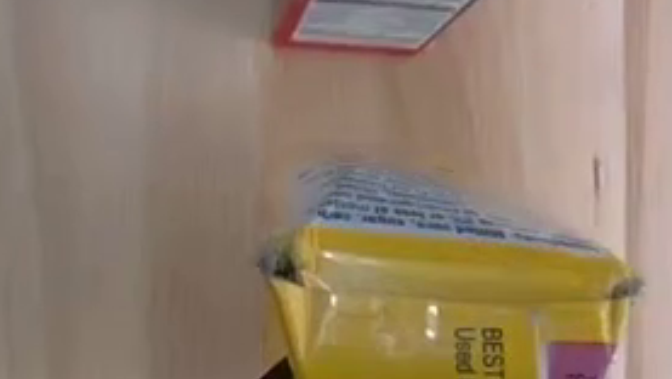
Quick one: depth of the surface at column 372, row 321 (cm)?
about 7.5 centimeters
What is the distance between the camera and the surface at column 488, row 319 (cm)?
about 7.6 centimeters
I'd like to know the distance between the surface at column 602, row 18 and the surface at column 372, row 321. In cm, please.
about 25.3 centimeters
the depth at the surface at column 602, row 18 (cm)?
about 29.6 centimeters
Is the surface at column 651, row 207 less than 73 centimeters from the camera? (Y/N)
Y
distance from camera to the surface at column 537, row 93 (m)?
about 0.287 meters
